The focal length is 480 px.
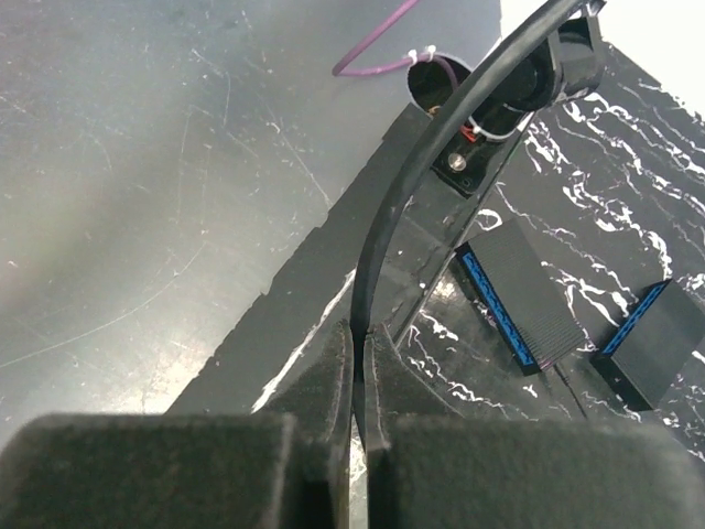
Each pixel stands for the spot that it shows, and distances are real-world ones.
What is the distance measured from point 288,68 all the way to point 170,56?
0.113 meters

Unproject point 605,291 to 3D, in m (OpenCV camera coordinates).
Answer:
(0.275, 0.029, 0.509)

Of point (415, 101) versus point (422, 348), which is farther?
point (415, 101)

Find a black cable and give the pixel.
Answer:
(382, 219)

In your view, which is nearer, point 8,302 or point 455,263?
point 8,302

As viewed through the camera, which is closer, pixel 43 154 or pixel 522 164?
pixel 43 154

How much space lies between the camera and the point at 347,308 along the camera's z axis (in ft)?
1.389

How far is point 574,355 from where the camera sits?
1.550 feet

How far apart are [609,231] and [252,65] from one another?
431 mm

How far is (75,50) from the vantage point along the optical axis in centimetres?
43.6

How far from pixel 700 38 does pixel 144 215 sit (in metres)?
0.724

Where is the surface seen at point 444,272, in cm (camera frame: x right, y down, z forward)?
(9.0, 0.8, 46.4)

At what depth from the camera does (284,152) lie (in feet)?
1.504

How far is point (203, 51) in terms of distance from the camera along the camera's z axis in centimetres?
47.1

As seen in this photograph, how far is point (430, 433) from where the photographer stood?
0.107 ft

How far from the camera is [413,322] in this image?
438mm

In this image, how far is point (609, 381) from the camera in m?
0.467

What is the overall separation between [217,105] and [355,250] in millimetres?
190
